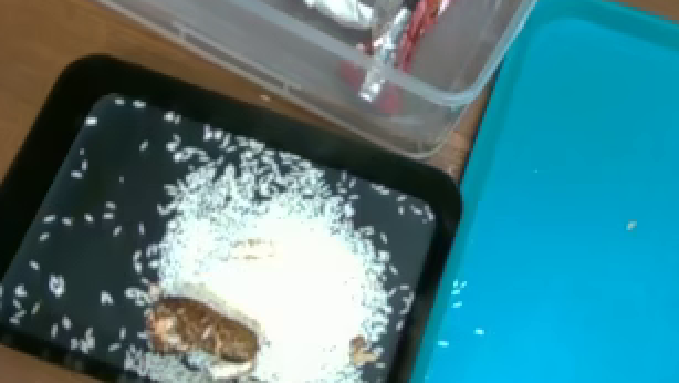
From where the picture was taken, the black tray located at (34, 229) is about 46.5 centimeters away.
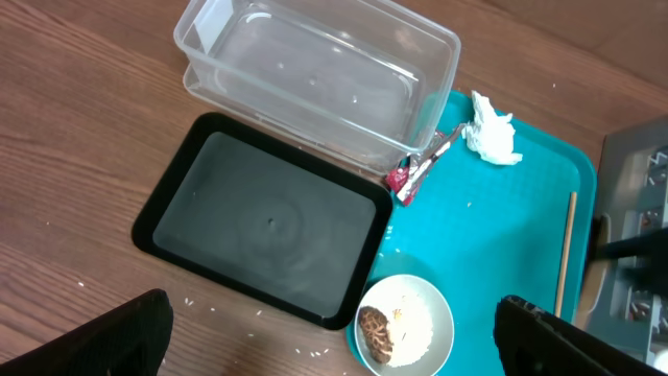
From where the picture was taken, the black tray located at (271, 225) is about 43.2 centimeters away.
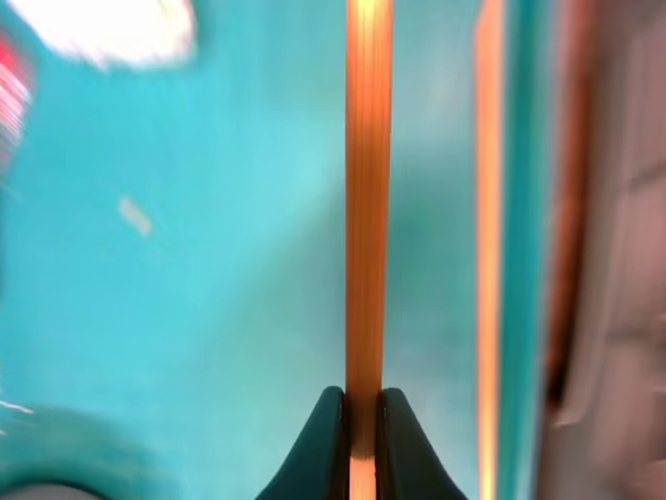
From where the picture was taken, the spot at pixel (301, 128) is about 18.8 centimeters away.
